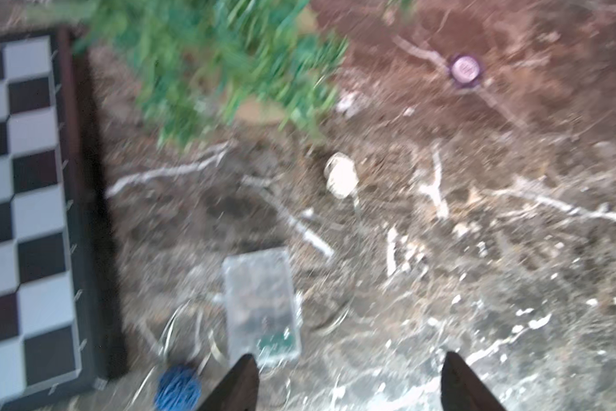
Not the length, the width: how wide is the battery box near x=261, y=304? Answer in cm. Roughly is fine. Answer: approximately 6 cm
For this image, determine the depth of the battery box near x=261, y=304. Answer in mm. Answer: approximately 233 mm
